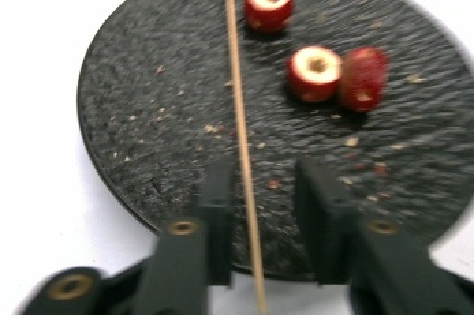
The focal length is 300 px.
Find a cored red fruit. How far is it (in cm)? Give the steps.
Pixel: (314, 64)
Opposite edges: (314, 47), (314, 101)
Size in the image = 101 - 47 = 54 px
Actual size ≈ 3.0 cm
Distance from the camera = focal length × actual size / size in the image = 300 × 3.0 / 54 = 16.7 cm
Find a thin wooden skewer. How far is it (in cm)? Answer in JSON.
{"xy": [253, 221], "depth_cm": 12.3}
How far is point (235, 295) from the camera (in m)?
0.124
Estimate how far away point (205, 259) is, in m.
0.060
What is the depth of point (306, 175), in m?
0.090
